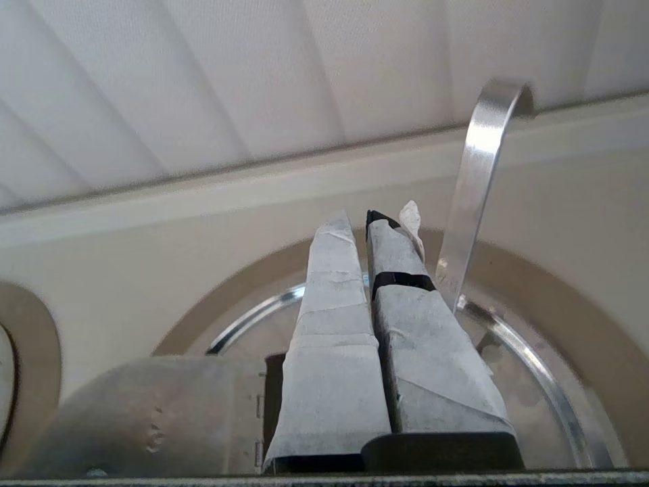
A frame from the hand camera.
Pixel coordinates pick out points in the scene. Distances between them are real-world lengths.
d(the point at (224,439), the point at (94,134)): 0.241 meters
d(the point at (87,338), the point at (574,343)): 0.323 meters
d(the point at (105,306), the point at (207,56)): 0.202 meters
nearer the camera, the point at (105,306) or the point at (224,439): the point at (224,439)
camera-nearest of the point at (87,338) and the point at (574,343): the point at (574,343)
